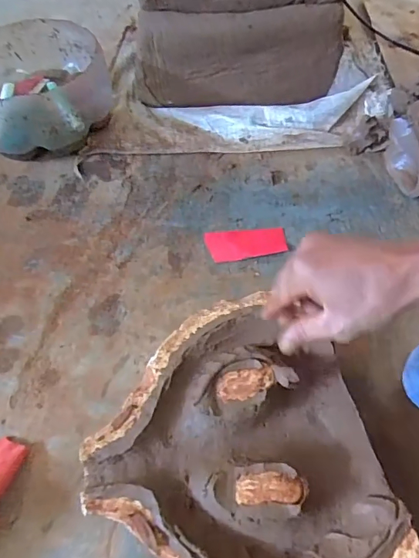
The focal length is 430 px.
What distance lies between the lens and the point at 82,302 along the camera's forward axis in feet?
1.835

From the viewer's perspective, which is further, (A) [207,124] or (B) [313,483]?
(A) [207,124]

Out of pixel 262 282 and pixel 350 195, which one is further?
pixel 350 195

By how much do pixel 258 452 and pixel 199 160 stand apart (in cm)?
44.3

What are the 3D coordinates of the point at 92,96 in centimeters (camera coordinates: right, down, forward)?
(-18.6, -29.1, 67.0)

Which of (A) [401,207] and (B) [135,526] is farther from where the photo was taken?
(A) [401,207]

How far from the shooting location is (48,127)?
618 millimetres

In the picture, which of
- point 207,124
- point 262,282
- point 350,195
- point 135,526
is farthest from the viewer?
point 207,124

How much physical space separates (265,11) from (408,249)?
453 mm

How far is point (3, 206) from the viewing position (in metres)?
0.653

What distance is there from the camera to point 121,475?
1.372ft

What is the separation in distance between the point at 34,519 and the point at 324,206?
512 mm

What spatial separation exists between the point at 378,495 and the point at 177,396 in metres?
0.201

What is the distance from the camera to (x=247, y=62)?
66.4 centimetres

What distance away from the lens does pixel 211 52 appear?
0.646 metres

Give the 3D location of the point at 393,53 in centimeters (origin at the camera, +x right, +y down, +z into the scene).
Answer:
(35.1, -43.0, 79.0)

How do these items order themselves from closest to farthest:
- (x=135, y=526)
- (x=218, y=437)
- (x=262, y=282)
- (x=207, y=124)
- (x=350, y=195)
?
(x=135, y=526)
(x=218, y=437)
(x=262, y=282)
(x=350, y=195)
(x=207, y=124)

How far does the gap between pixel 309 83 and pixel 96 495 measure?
2.158ft

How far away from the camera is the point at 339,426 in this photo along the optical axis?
0.435 metres

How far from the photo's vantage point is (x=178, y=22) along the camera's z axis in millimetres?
613

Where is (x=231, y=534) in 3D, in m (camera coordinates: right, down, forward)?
(0.019, 0.217, 0.389)

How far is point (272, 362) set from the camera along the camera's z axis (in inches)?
17.64

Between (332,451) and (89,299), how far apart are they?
334 millimetres
